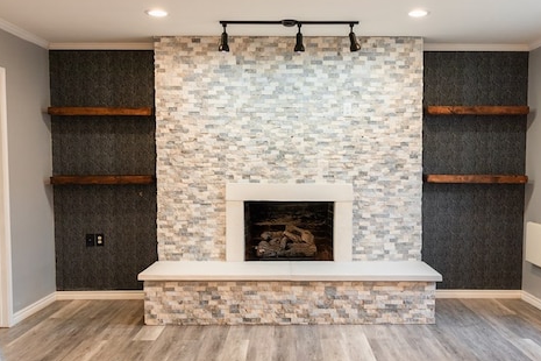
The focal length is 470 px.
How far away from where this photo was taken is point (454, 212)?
444 cm

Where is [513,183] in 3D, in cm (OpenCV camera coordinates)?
(228, 3, 431)

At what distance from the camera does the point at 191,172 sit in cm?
432

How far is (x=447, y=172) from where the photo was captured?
14.6 feet

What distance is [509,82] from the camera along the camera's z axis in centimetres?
439

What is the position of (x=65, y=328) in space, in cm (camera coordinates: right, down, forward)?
(-162, 118, 381)

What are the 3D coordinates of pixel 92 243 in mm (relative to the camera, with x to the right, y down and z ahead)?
(-1702, 611, 4613)

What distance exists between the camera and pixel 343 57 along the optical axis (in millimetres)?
4209

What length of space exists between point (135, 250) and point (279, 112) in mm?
1913

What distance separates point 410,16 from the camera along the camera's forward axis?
359 centimetres

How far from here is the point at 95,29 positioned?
406cm

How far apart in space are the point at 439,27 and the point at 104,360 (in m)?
3.58

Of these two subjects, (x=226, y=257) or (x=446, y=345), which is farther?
(x=226, y=257)

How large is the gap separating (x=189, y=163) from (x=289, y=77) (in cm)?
119

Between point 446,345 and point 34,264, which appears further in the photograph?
point 34,264

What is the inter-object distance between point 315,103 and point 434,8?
128cm

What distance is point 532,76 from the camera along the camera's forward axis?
4304 mm

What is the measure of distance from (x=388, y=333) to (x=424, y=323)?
1.27ft

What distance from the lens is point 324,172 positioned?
4269 mm

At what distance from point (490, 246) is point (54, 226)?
4.20 metres

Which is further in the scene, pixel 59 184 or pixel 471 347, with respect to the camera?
pixel 59 184
